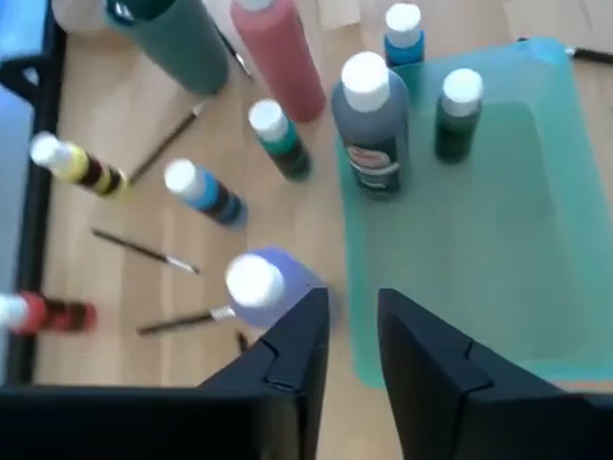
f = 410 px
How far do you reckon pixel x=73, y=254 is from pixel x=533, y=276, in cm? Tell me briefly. approx 46 centimeters
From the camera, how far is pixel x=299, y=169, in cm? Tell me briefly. Its depth is about 39 centimeters.
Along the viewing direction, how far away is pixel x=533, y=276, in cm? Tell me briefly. Approximately 34 centimeters.
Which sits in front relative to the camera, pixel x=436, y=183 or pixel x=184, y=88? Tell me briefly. Pretty sure it's pixel x=436, y=183.
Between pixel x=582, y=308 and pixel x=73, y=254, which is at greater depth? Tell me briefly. pixel x=73, y=254
